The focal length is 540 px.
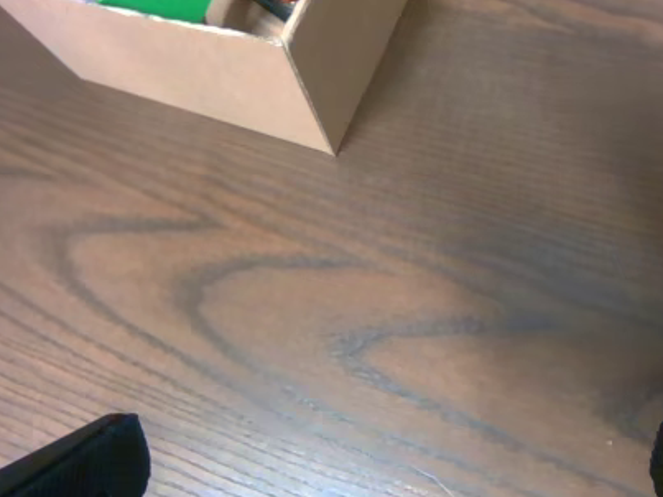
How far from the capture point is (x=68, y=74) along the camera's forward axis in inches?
15.15

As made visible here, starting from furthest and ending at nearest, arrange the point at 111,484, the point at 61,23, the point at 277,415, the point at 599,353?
1. the point at 61,23
2. the point at 277,415
3. the point at 599,353
4. the point at 111,484

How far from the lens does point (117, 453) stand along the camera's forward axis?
0.091 m

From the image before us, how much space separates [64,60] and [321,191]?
7.43 inches

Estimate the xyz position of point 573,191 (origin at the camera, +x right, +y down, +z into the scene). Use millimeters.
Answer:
(134, -32, 281)

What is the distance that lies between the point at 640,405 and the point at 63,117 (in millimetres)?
385

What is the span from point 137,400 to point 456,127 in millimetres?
234

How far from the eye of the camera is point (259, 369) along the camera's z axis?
0.947ft

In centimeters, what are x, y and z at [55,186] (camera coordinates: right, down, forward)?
(-17.1, -3.8, 35.6)

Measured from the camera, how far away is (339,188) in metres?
0.313

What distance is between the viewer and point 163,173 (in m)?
0.342

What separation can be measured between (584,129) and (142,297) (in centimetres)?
27.1

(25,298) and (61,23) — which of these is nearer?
(61,23)

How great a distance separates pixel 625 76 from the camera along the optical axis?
0.974 ft

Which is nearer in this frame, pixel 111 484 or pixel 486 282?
pixel 111 484

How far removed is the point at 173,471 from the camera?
0.924 ft

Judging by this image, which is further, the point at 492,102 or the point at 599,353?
the point at 492,102

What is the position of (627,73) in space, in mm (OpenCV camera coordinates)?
(175, -104, 297)

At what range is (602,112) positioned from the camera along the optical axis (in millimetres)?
293

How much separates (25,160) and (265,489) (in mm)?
260

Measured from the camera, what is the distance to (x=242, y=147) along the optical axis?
0.336 meters

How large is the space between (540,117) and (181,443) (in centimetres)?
26.7

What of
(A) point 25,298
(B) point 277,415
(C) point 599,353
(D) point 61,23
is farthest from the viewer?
(A) point 25,298
